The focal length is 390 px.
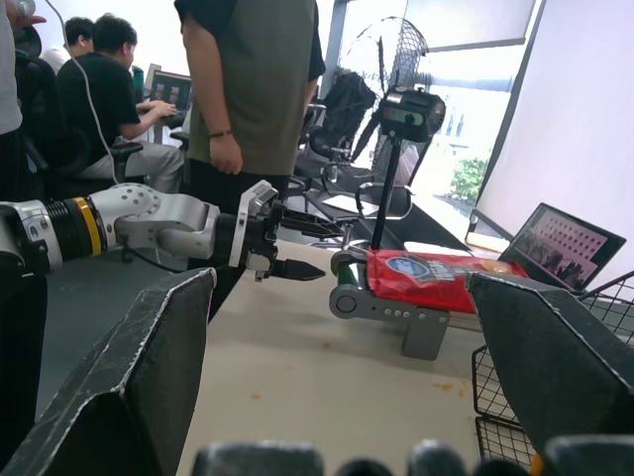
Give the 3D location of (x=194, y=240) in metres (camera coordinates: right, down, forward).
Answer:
(-0.119, 0.002, 0.398)

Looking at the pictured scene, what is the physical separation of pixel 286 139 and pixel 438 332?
2.308 feet

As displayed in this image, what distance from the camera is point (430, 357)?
44.2 centimetres

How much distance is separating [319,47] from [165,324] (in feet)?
3.524

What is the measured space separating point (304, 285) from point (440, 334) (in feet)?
0.666

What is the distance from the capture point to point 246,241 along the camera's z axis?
41.7 cm

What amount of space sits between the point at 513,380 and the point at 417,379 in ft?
1.161

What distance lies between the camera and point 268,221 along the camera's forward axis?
42.8 centimetres

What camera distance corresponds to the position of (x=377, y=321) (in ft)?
1.650

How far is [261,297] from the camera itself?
0.510 metres

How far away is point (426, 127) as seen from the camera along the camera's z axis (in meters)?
0.994

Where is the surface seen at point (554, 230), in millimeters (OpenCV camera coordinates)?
(625, -20, 1008)

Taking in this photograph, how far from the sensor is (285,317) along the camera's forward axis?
47.9cm

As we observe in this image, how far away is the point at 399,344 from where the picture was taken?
0.463 m

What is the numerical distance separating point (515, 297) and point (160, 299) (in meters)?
0.073

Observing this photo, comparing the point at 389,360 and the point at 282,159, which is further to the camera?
the point at 282,159

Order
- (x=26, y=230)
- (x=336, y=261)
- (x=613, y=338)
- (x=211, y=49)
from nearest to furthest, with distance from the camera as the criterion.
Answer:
(x=613, y=338) < (x=26, y=230) < (x=336, y=261) < (x=211, y=49)

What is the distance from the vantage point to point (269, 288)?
0.535 metres

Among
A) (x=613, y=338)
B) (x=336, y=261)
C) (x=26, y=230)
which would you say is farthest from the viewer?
(x=336, y=261)

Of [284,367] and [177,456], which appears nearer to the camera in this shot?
[177,456]

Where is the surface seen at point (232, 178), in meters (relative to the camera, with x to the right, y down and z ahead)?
(-0.201, -0.151, 0.982)

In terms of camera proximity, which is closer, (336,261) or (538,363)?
(538,363)

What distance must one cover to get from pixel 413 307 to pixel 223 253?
0.698 ft
